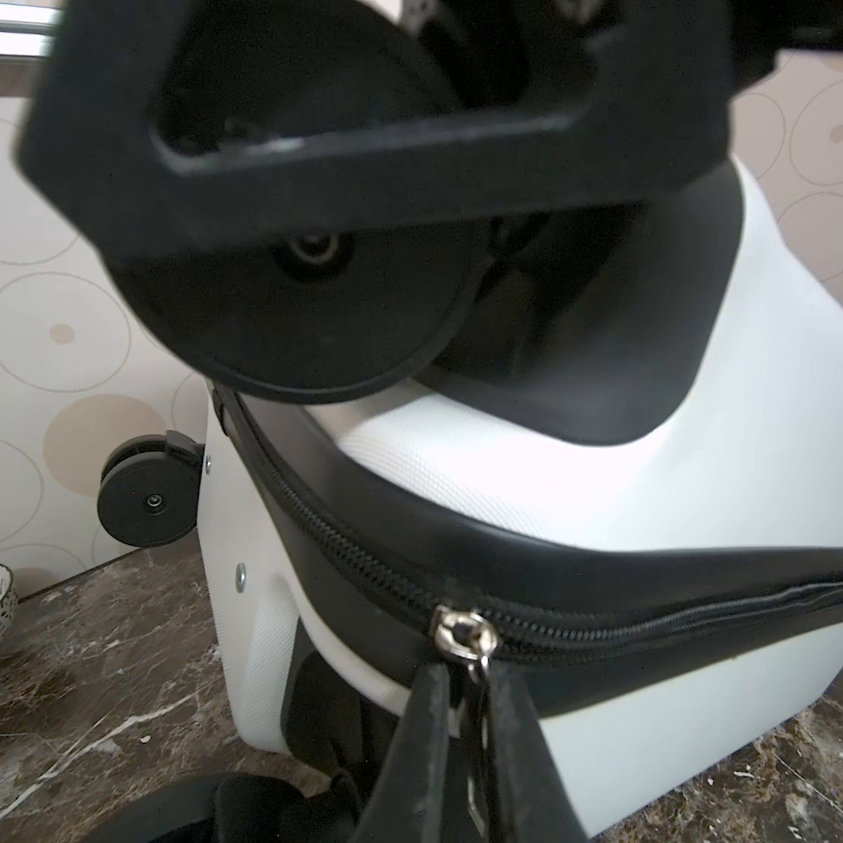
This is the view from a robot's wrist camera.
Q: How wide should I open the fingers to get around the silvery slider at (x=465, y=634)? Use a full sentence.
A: In reality, the silvery slider at (x=465, y=634) is 0.5 in wide.
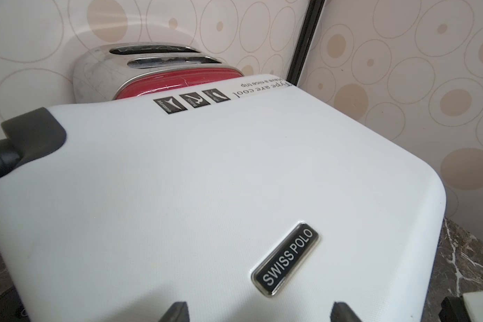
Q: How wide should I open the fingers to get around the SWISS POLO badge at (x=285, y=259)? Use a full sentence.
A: In reality, the SWISS POLO badge at (x=285, y=259) is 0.6 in wide.
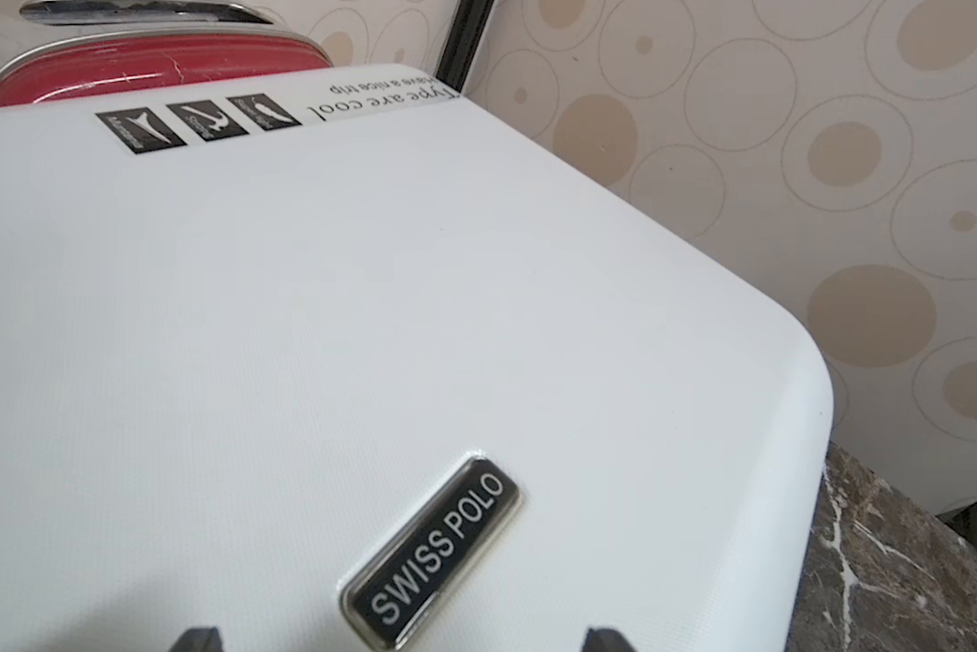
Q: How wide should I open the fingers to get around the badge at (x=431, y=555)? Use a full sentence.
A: In reality, the badge at (x=431, y=555) is 0.6 in wide.
